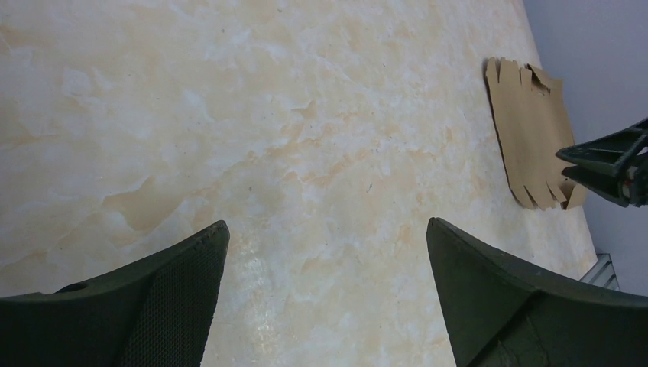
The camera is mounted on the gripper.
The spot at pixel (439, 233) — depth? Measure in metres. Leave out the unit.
0.133

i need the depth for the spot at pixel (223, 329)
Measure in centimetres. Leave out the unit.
20.9

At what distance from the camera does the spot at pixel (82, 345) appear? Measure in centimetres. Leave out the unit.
6.1

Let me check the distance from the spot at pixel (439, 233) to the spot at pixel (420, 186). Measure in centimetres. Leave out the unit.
23.4

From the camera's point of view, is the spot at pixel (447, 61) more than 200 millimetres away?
Yes

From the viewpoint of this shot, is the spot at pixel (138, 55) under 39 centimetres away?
Yes

